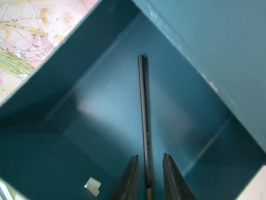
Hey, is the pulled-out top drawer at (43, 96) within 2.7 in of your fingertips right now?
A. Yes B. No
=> B.
